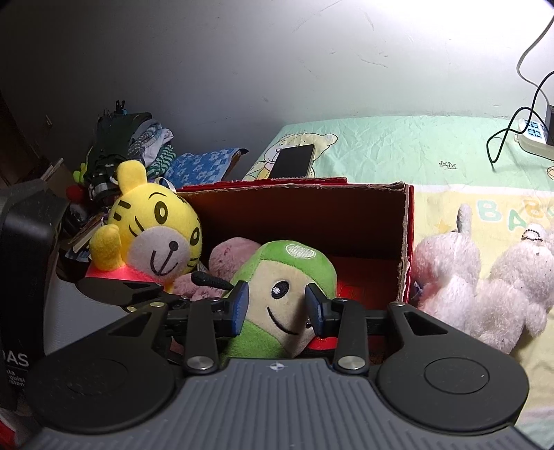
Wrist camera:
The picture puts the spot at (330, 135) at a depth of 52 centimeters.
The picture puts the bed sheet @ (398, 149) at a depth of 42 centimeters.
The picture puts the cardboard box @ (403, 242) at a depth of 14 centimeters.
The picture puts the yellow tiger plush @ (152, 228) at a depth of 22 centimeters.
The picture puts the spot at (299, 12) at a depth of 41 centimeters.
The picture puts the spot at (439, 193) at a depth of 32 centimeters.
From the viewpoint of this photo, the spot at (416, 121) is 46 centimeters away.
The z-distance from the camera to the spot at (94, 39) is 56 centimeters.
